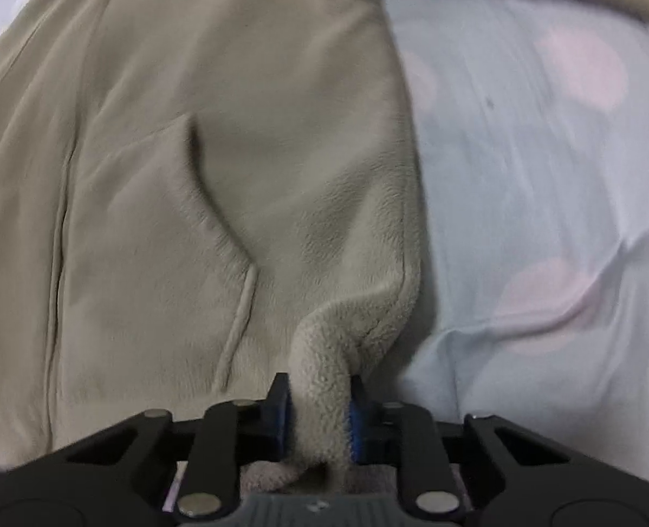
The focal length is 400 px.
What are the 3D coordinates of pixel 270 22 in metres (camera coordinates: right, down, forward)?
(-0.043, -0.193, 0.278)

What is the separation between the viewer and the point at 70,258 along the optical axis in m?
0.279

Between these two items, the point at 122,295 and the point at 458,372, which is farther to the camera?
the point at 122,295

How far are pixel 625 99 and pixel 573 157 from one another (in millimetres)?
78

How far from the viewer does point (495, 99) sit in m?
0.234

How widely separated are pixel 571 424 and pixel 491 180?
15.2 cm

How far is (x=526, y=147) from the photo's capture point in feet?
0.733

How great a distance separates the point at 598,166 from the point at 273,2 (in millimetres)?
271

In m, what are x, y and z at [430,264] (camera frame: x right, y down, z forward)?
(0.060, 0.000, 0.223)

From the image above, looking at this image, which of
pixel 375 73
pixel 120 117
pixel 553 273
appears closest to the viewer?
pixel 553 273

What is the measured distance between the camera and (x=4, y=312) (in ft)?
0.963

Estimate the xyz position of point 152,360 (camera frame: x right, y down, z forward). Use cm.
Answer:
(-11.1, 6.2, 23.8)

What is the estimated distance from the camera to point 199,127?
27.0cm

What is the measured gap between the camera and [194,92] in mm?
280

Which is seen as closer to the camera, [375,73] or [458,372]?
[458,372]

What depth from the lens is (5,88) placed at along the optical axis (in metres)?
0.347

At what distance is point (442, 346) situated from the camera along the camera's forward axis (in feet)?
0.686

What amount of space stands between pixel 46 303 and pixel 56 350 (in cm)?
4.2

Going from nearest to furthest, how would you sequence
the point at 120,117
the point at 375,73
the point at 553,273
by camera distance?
the point at 553,273 → the point at 375,73 → the point at 120,117

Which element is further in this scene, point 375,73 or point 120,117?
point 120,117

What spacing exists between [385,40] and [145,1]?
0.854ft

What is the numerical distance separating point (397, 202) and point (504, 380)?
116 mm

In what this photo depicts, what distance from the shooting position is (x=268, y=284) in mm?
228
